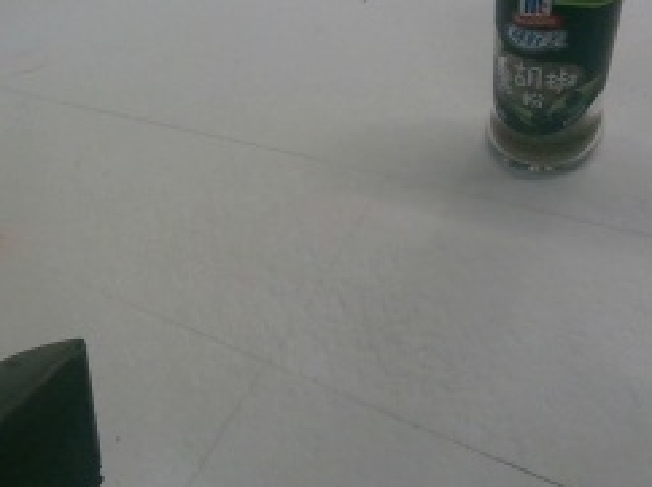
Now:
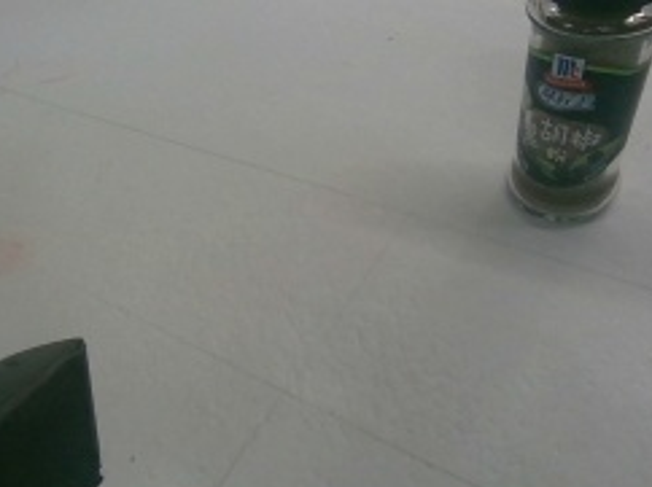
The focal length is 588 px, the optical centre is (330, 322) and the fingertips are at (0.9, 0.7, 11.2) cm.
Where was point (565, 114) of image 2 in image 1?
[538, 55]
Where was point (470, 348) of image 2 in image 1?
[454, 306]
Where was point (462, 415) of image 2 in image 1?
[447, 374]
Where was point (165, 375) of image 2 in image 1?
[148, 354]
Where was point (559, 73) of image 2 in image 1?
[526, 12]
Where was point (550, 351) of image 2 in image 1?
[537, 303]
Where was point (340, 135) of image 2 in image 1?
[316, 102]
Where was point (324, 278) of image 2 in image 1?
[304, 246]
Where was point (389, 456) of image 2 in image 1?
[374, 419]
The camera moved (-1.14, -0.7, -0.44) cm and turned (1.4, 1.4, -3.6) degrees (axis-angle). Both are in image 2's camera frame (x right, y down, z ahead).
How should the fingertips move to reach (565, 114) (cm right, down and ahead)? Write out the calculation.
Match in image 1: (538, 55)
Lens distortion: small
Corrected for the turn = (538, 55) rotated by (-1.4, -1.4, 3.6) degrees = (535, 87)
Disparity in x = 535 - 565 = -30 px
Pixels from centre = 535 - 330 = 205 px
Depth = (focal length · move right - pixels from centre · move ahead) / disparity = (588 · (-1.14) - 205 · (-0.44)) / (-30) = (-670.32 - (-90.2)) / (-30) = -580.12 / (-30) = 19.3 cm
Right of the camera = (x - centre x) · depth / focal length = (565 - 330) · 19.3 / 588 = 7.7 cm
Down from the camera = (y - centre y) · depth / focal length = (114 - 322) · 19.3 / 588 = -6.8 cm
Offset = (right, down, depth) - fingertips = (7.7, -6.8, 19.3) - (0.9, 0.7, 11.2) = (6.8, -7.5, 8.1) cm
Between the fingers? no
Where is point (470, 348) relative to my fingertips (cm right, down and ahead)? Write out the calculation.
Match in image 1: (454, 306)
Lens distortion: small
Corrected for the turn = (454, 306) rotated by (-1.4, -1.4, 3.6) degrees = (439, 328)
Disparity in x = 439 - 470 = -31 px
Pixels from centre = 439 - 330 = 109 px
Depth = (focal length · move right - pixels from centre · move ahead) / disparity = (588 · (-1.14) - 109 · (-0.44)) / (-31) = (-670.32 - (-47.96)) / (-31) = -622.36 / (-31) = 20.1 cm
Right of the camera = (x - centre x) · depth / focal length = (470 - 330) · 20.1 / 588 = 4.8 cm
Down from the camera = (y - centre y) · depth / focal length = (348 - 322) · 20.1 / 588 = 0.9 cm
Offset = (right, down, depth) - fingertips = (4.8, 0.9, 20.1) - (0.9, 0.7, 11.2) = (3.9, 0.2, 8.9) cm
Between the fingers? no
